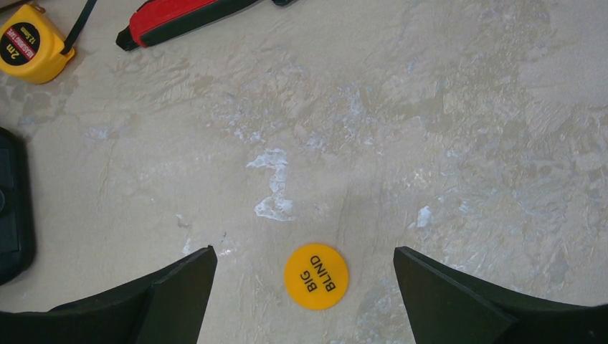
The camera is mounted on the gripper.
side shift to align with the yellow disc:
Right 0.8cm
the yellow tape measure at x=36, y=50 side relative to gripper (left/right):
Left
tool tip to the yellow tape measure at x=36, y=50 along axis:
18.7cm
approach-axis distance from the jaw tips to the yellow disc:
4.3cm
